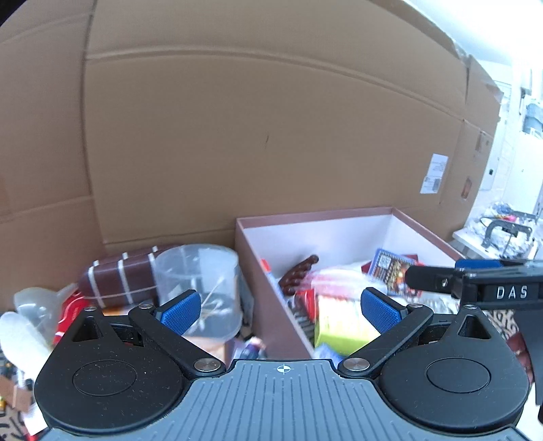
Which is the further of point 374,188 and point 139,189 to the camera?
point 374,188

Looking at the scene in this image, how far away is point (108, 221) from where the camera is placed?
0.842 ft

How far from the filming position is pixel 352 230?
1.406 feet

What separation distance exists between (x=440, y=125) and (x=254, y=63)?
0.394m

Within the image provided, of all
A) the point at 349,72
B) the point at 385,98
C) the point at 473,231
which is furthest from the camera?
the point at 473,231

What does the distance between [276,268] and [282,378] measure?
338 millimetres

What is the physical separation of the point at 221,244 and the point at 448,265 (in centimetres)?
35.7

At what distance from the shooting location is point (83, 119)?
189 millimetres

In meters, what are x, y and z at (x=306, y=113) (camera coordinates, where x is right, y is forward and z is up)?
(0.031, 0.294, 0.146)

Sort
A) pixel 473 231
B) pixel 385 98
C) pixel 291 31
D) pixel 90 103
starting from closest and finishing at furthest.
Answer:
pixel 90 103
pixel 291 31
pixel 385 98
pixel 473 231

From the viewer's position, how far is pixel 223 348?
0.246 m

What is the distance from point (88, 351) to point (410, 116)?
18.79 inches

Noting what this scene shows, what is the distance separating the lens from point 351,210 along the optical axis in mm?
408

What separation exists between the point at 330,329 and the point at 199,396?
0.670 feet

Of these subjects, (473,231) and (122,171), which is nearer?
(122,171)

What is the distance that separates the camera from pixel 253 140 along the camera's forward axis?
286 millimetres

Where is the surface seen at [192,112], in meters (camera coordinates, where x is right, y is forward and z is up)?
(-0.095, 0.240, 0.127)

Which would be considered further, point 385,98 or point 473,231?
point 473,231

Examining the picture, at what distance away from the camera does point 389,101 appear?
13.04 inches

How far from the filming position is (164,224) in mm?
292

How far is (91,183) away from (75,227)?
6.4cm

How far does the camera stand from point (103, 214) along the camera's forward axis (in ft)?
0.820

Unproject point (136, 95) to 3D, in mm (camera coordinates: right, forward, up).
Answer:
(-150, 204, 140)
